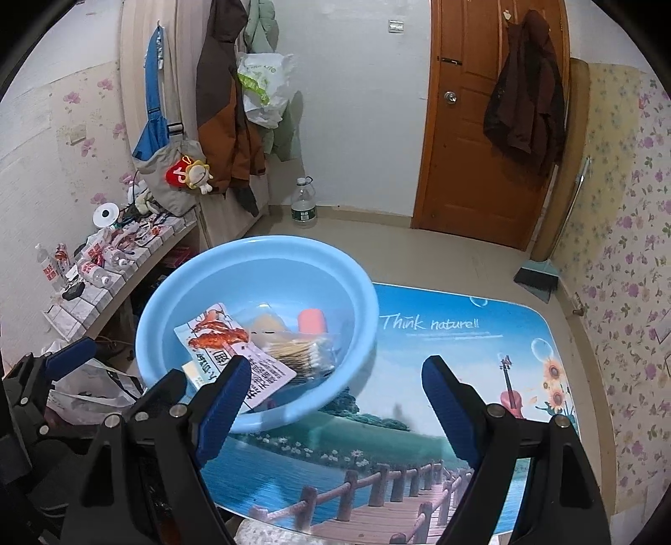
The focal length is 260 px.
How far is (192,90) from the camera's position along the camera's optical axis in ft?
2.156

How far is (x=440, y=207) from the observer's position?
1.477 meters

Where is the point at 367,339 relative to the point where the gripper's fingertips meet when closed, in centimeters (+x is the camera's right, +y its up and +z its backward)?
(2.5, -0.6, -7.8)

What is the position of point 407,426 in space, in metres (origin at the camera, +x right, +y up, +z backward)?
(0.075, -0.146, -0.235)

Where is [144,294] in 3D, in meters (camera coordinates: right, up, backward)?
(-0.810, -0.031, -0.867)

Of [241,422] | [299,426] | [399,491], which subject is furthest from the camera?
[299,426]

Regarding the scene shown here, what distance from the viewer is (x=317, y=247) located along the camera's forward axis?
318mm

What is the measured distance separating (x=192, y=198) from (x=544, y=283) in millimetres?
1843

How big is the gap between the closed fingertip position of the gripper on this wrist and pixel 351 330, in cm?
12.3

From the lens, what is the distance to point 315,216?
5.260ft

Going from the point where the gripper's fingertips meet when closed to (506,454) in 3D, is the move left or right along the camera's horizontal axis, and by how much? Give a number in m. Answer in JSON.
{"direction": "right", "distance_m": 0.047}

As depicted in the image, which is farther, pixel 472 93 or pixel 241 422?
pixel 472 93

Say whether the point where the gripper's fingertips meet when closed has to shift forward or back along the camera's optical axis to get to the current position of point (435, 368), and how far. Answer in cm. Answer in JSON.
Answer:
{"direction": "back", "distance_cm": 2.9}

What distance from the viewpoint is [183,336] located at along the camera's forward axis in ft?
0.811

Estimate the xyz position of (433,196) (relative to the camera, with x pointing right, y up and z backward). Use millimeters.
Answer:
(600, 563, -1443)

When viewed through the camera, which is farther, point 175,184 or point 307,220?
point 307,220

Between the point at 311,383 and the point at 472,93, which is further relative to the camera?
the point at 472,93

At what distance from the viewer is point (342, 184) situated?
1.538m

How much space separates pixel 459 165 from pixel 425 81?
538 millimetres

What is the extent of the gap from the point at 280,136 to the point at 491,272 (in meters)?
1.390

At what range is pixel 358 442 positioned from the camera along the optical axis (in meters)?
0.223

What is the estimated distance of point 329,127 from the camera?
1.299m

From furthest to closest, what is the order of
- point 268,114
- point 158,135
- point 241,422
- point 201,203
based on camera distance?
point 201,203
point 268,114
point 158,135
point 241,422

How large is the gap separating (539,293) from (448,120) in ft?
3.662

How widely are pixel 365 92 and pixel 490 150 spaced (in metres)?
0.790

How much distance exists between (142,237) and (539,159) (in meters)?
1.918

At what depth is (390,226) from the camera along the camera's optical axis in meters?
1.632
